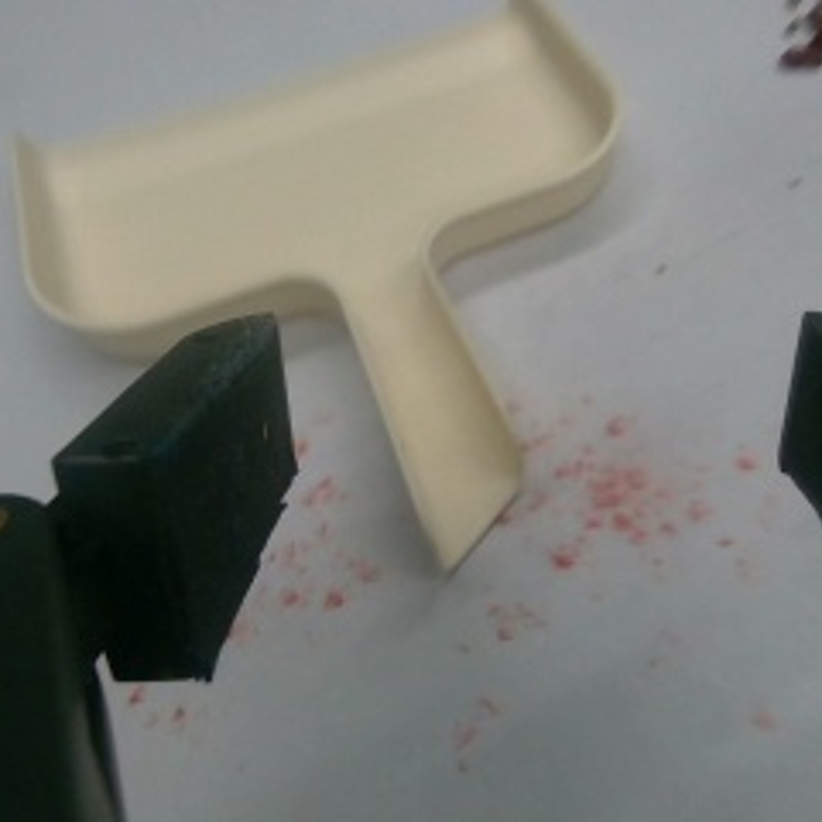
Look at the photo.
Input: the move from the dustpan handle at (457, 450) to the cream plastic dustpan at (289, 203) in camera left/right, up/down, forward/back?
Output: left 5.7 cm / up 7.7 cm / forward 4.8 cm
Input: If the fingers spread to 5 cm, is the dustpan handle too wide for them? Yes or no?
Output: no
